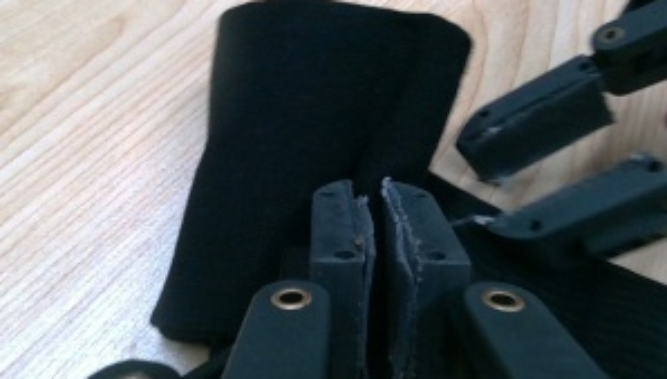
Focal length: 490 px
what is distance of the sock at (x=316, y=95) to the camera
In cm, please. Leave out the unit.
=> 9.5
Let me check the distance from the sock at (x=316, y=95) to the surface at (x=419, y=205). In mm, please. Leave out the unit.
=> 29
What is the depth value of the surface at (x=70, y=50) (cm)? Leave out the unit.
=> 16.3
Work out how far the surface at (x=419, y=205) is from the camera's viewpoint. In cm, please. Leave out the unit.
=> 8.8
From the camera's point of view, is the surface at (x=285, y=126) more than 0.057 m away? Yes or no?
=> yes
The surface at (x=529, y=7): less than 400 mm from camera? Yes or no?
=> yes
